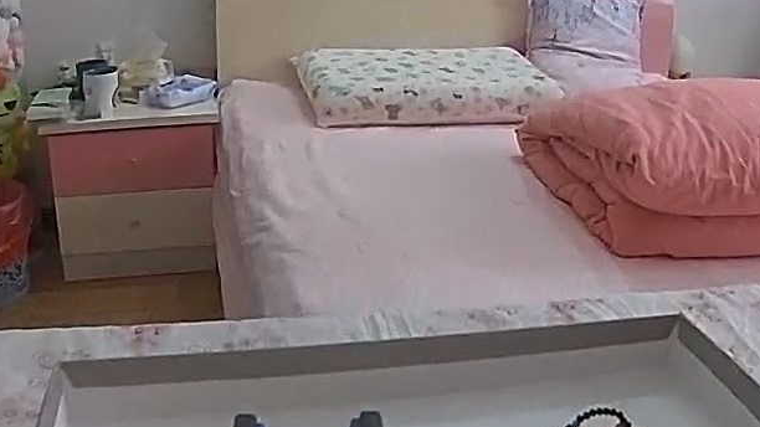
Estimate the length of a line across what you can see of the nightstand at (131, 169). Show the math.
Actual size ≈ 45.8 cm
Edge pixels: (127, 105), (139, 275)
Size in pixels = √((139 - 127)² + (275 - 105)²) = 170 px
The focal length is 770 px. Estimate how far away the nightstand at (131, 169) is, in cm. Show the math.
Depth = focal length × actual size / size in pixels = 770 × 45.8 / 170 = 207.4 cm
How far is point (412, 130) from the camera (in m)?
1.790
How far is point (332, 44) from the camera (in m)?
2.145
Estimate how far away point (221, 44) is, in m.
2.093
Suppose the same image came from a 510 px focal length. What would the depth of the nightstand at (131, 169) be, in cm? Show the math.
Depth = focal length × actual size / size in pixels = 510 × 45.8 / 170 = 137.4 cm
